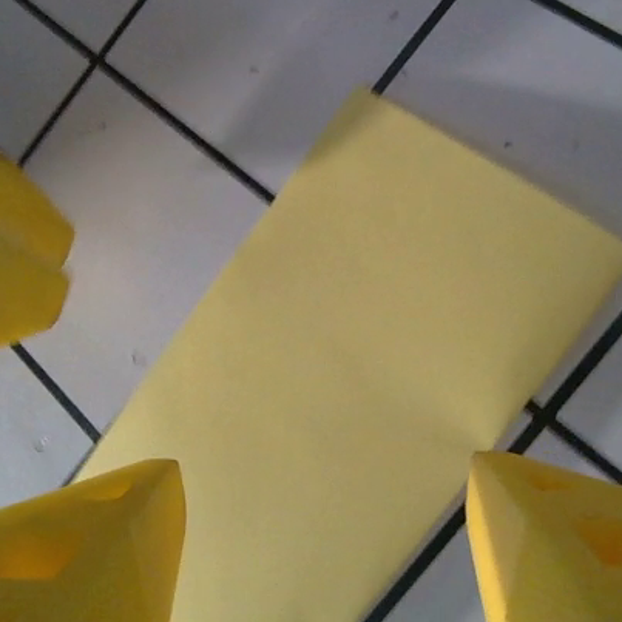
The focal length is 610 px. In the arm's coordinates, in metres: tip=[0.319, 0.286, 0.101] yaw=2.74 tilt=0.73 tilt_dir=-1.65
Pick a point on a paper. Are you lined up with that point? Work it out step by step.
Paper: at (355, 380)
Going straight down, the gripper lands at: (404, 445)
Offset right in the image ~ -0.015 m
Offset up in the image ~ 0.019 m
Image right, in the arm's axes = (cos(yaw), sin(yaw)) = (cos(2.74), sin(2.74)) = (-0.920, 0.391)
Image up, in the arm's axes = (-sin(yaw), cos(yaw)) = (-0.391, -0.920)
Move = offset right * image right + offset up * image up = -0.015 * (-0.920, 0.391) + 0.019 * (-0.391, -0.920) = (0.006, -0.023) m
Target = tip + move = (0.319, 0.286) + (0.006, -0.023) = (0.325, 0.263) m
Length of the move = sqrt(0.006**2 + (-0.023)**2) = 0.024 m
Lined up (within 0.02 m)? 0.024 >= 0.02, so no
